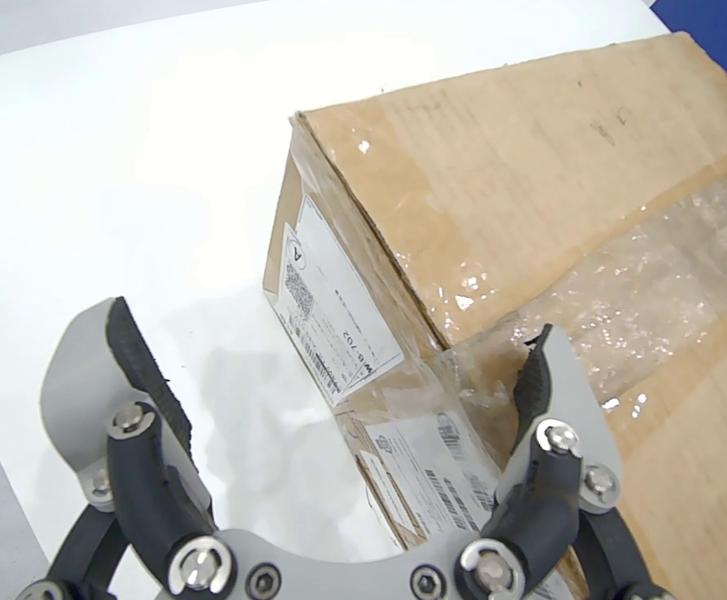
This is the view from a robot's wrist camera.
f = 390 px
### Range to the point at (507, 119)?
Approximately 0.165 metres.

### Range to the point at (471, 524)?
Approximately 0.148 metres.

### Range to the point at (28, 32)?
Approximately 0.996 metres.

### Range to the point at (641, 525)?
Approximately 0.118 metres.

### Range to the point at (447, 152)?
Approximately 0.147 metres.

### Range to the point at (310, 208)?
Approximately 0.153 metres.

